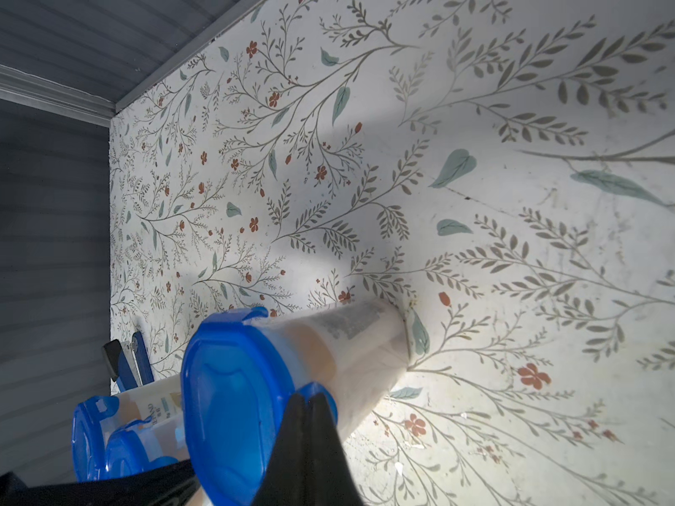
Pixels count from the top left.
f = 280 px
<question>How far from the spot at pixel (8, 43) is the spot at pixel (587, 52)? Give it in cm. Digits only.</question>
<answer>75.5</answer>
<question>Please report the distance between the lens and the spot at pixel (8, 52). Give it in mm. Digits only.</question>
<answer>429</answer>
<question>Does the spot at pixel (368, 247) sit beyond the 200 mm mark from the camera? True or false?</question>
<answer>true</answer>
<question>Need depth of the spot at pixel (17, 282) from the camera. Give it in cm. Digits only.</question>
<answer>52.2</answer>
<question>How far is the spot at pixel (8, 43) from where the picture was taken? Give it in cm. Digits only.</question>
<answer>41.0</answer>
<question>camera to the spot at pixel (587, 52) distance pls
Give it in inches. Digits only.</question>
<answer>6.9</answer>
